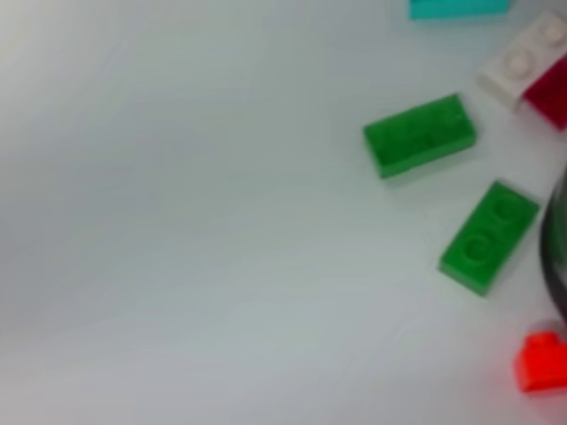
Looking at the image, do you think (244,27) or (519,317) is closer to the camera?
(519,317)

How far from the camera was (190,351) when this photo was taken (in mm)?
266

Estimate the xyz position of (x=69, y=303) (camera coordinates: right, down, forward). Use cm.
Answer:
(-6.9, 2.9, 27.5)

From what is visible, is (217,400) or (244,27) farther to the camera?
(244,27)

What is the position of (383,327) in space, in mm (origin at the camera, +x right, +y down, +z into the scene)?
(30, 35, 264)

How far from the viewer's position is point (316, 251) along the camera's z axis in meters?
0.273

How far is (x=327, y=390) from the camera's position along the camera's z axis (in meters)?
0.259

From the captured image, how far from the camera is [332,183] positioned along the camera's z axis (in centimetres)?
28.1

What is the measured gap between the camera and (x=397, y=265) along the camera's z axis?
27.0 cm

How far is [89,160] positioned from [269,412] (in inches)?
4.10

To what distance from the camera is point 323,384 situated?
0.851ft

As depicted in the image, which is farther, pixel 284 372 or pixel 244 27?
pixel 244 27

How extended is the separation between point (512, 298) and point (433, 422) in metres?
0.044

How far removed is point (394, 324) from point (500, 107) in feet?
0.261

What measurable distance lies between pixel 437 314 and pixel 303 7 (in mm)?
116

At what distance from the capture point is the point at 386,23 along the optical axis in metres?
0.298

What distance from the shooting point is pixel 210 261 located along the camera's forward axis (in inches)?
10.83

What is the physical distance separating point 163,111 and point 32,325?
3.29 inches

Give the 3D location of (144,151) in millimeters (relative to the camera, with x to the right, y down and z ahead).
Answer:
(-47, -21, 290)

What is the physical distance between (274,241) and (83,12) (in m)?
0.113

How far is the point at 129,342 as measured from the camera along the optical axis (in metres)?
0.269
